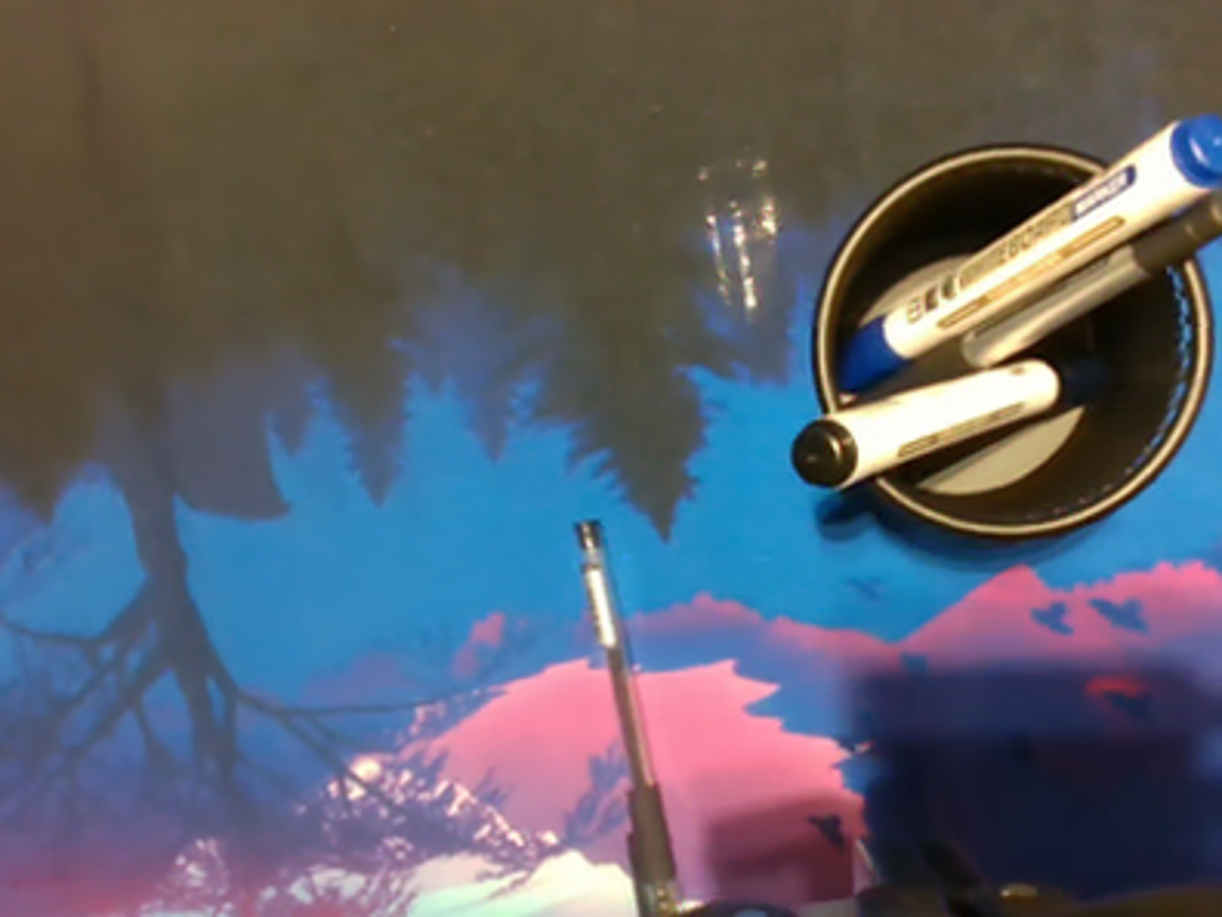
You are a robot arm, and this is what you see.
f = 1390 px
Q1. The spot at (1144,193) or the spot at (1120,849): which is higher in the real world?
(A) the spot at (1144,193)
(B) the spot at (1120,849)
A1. A

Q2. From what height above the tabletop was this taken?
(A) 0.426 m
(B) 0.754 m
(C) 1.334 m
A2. A

